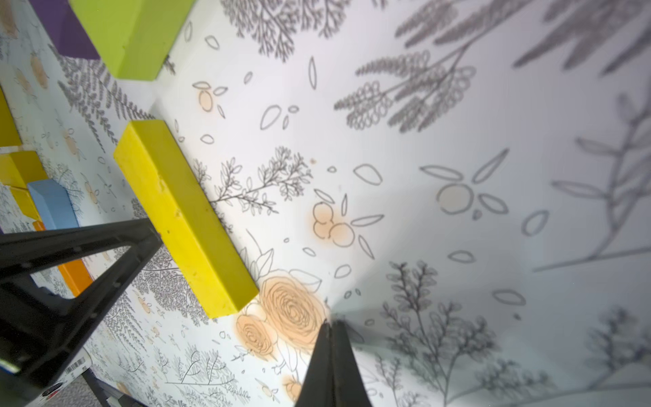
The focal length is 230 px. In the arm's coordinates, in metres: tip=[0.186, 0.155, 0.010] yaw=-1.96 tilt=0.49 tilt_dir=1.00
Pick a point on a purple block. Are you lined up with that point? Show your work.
Purple block: at (59, 21)
Going straight down, the gripper lands at: (335, 324)
Gap right in the picture: about -0.122 m
Gap up in the picture: about 0.113 m
Picture right, in the arm's axes = (cos(yaw), sin(yaw)) = (cos(-1.96), sin(-1.96)) = (-0.379, -0.925)
Picture up, in the arm's axes = (-sin(yaw), cos(yaw)) = (0.925, -0.379)
Move = gap right * picture right + gap up * picture up = -0.122 * (-0.379, -0.925) + 0.113 * (0.925, -0.379) = (0.151, 0.070) m
Target = tip + move = (0.186, 0.155) + (0.151, 0.070) = (0.337, 0.225) m
Length of the move = sqrt(0.151^2 + 0.070^2) = 0.166 m
Lined up (within 0.02 m)? 0.166 >= 0.02, so no
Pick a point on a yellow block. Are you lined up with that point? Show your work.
Yellow block: at (150, 158)
Going straight down, the gripper lands at: (335, 324)
Gap right in the picture: about -0.083 m
Gap up in the picture: about 0.063 m
Picture right, in the arm's axes = (cos(yaw), sin(yaw)) = (cos(-1.96), sin(-1.96)) = (-0.379, -0.925)
Picture up, in the arm's axes = (-sin(yaw), cos(yaw)) = (0.925, -0.379)
Move = gap right * picture right + gap up * picture up = -0.083 * (-0.379, -0.925) + 0.063 * (0.925, -0.379) = (0.090, 0.053) m
Target = tip + move = (0.186, 0.155) + (0.090, 0.053) = (0.276, 0.208) m
Length of the move = sqrt(0.090^2 + 0.053^2) = 0.104 m
Lined up (within 0.02 m)? 0.104 >= 0.02, so no
